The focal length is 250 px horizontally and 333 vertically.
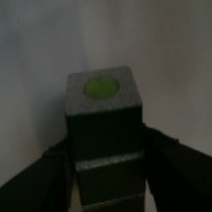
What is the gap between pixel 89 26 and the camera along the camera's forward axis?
0.19 metres

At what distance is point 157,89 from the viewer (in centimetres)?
22.1

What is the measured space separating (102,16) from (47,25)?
0.04 metres

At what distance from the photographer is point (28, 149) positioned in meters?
0.19

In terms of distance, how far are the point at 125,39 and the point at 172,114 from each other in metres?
0.07

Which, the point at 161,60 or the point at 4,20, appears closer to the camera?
the point at 4,20

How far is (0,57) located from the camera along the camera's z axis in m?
0.17

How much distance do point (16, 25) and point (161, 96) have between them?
0.411 ft

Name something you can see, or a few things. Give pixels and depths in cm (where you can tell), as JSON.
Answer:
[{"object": "stacked blocks", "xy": [106, 135]}, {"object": "white board", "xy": [73, 21], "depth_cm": 18.7}]

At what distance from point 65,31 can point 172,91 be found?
0.335 feet

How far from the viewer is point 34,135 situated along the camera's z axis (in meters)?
0.19

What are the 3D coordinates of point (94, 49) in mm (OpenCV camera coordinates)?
(-9, -33, 196)

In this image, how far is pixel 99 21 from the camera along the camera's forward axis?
194 mm

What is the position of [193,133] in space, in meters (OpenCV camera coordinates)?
(0.083, 0.020, 0.241)

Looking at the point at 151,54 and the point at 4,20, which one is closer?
the point at 4,20

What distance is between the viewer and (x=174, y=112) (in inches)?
9.06

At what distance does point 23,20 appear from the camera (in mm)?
175
